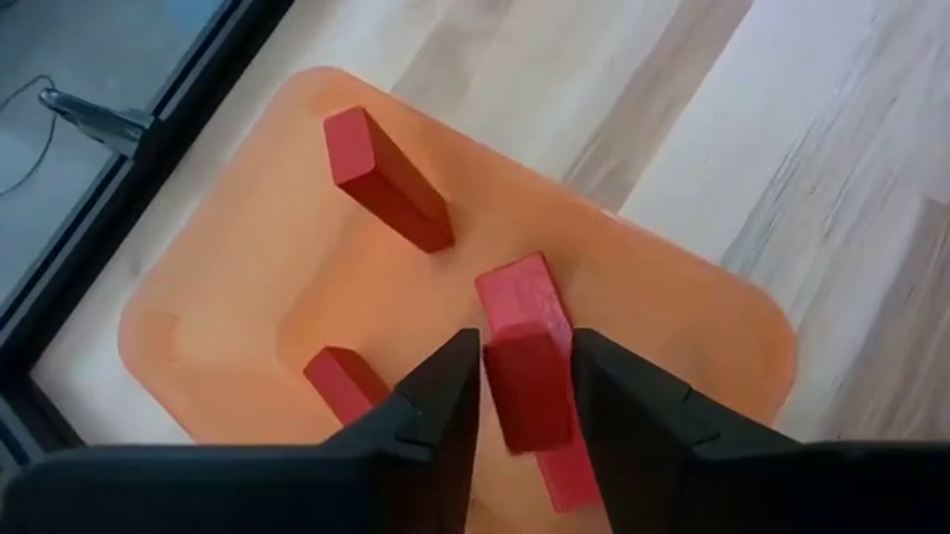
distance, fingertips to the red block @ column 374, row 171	0.075 metres
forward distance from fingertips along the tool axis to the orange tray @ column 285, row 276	0.123 metres
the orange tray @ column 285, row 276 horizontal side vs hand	Left
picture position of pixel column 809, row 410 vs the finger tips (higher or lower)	Lower
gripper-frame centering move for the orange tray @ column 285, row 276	Left: 0.105 metres and down: 0.027 metres
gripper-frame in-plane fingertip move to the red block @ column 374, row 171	Left: 0.042 metres and up: 0.034 metres
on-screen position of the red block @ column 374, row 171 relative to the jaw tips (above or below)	Above
